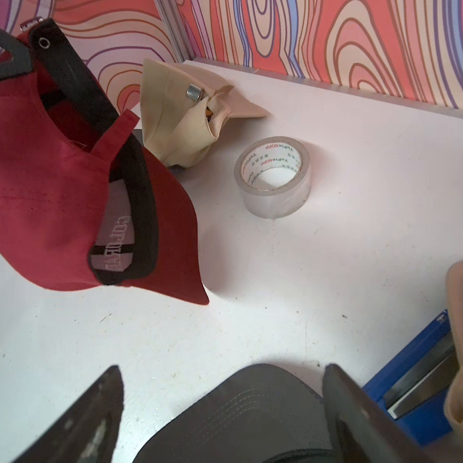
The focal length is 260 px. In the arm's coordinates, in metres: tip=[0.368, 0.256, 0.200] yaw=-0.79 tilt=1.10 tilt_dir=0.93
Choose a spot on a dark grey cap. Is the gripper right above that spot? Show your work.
Dark grey cap: at (248, 413)
Going straight down, the gripper lands at: (279, 409)
Error right in the image ≈ -0.028 m
Error up in the image ≈ -0.002 m
Image right, in the arm's axes = (cos(yaw), sin(yaw)) = (cos(-0.79), sin(-0.79)) = (0.704, -0.710)
Image up, in the arm's axes = (-sin(yaw), cos(yaw)) = (0.710, 0.704)
Move = error right × image right + error up × image up = -0.028 × (0.704, -0.710) + (-0.002) × (0.710, 0.704) = (-0.021, 0.018) m
Target = tip + move = (0.368, 0.256) + (-0.021, 0.018) = (0.347, 0.274) m
Distance to move = √((-0.021)² + 0.018²) = 0.028 m
Lined up (within 0.02 m)? 0.028 ≥ 0.02, so no
